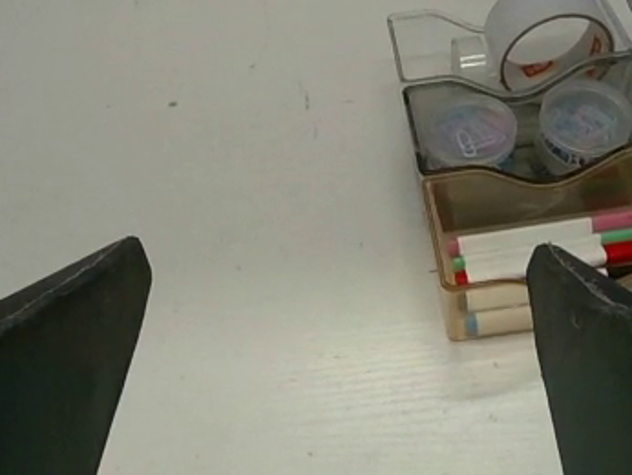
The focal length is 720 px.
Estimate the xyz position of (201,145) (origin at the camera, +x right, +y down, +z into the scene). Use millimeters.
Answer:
(-87, -72, 556)

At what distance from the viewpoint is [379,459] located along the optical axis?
0.393 metres

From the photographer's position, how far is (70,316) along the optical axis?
117mm

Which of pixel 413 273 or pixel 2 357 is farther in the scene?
pixel 413 273

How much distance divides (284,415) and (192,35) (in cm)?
37.3

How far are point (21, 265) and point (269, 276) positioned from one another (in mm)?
179

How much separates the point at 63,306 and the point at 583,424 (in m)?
0.084

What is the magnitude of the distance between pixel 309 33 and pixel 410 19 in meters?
0.130

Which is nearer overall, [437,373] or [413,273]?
[437,373]

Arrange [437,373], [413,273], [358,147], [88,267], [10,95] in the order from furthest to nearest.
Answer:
[10,95] → [358,147] → [413,273] → [437,373] → [88,267]

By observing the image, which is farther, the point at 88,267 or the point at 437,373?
the point at 437,373

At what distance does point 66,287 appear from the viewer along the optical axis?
0.118 m

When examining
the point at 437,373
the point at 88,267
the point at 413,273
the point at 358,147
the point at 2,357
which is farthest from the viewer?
the point at 358,147

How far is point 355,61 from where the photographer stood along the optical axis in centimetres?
58.8

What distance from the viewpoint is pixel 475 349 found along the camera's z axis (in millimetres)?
421

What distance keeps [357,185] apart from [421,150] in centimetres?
8.0

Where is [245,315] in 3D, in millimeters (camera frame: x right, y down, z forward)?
(-43, 48, 460)

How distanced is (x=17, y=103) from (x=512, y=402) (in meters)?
0.475

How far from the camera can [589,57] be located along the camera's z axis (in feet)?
1.503

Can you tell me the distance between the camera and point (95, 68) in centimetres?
63.4

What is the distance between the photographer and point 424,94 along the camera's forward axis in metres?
0.467

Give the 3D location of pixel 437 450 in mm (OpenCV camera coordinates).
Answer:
(66, 114, 391)

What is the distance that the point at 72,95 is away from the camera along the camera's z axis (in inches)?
24.24
